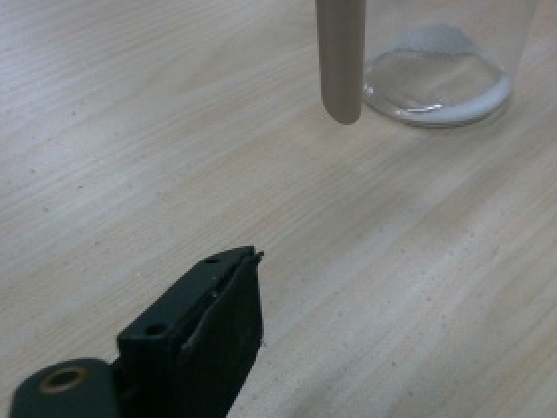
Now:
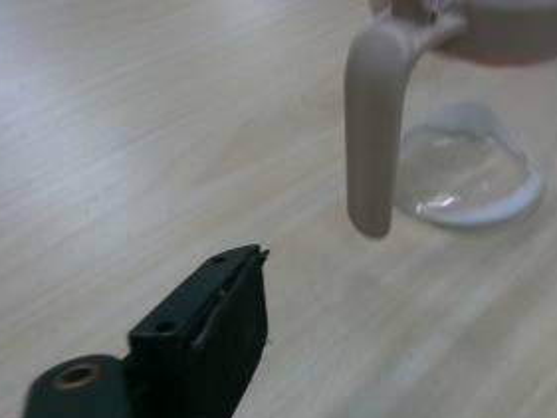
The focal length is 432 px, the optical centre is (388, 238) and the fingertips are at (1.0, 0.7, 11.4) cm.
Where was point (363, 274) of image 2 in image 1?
[339, 163]
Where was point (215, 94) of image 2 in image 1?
[198, 13]
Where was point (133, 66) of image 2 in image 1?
out of view
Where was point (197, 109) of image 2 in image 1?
[180, 27]
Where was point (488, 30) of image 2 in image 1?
out of view
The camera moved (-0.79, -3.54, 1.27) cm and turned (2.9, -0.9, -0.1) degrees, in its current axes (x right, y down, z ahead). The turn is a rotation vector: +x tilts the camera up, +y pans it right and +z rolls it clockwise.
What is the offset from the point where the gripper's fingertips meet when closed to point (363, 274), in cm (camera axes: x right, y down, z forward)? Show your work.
Same point in image 1: (339, 163)
Lens distortion: small
Without the rotation = (339, 163) rotated by (-2.9, 0.9, 0.1) degrees = (346, 185)
Disparity in y = 185 - 274 = -89 px
Pixels from centre = 185 - 238 = -53 px
Depth = (focal length × move down - pixels from centre × move ahead) / disparity = (432 × (-3.54) - (-53) × 1.27) / (-89) = (-1529.28 - (-67.31)) / (-89) = -1461.97 / (-89) = 16.4 cm
Right of the camera = (x - centre x) × depth / focal length = (363 - 388) × 16.4 / 432 = -0.9 cm
Down from the camera = (y - centre y) × depth / focal length = (274 - 238) × 16.4 / 432 = 1.4 cm
From the fingertips = (right, down, depth) - fingertips = (-0.9, 1.4, 16.4) - (1.0, 0.7, 11.4) = (-1.9, 0.7, 5.0) cm
Between the fingers? no
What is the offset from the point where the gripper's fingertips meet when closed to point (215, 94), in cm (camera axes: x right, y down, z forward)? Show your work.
Same point in image 1: (198, 13)
Lens distortion: small
Without the rotation = (198, 13) rotated by (-2.9, 0.9, 0.1) degrees = (211, 41)
Disparity in y = 41 - 94 = -53 px
Pixels from centre = 41 - 238 = -197 px
Depth = (focal length × move down - pixels from centre × move ahead) / disparity = (432 × (-3.54) - (-197) × 1.27) / (-53) = (-1529.28 - (-250.19)) / (-53) = -1279.09 / (-53) = 24.1 cm
Right of the camera = (x - centre x) × depth / focal length = (215 - 388) × 24.1 / 432 = -9.7 cm
Down from the camera = (y - centre y) × depth / focal length = (94 - 238) × 24.1 / 432 = -8.0 cm
From the fingertips = (right, down, depth) - fingertips = (-9.7, -8.0, 24.1) - (1.0, 0.7, 11.4) = (-10.7, -8.7, 12.7) cm
Between the fingers? no
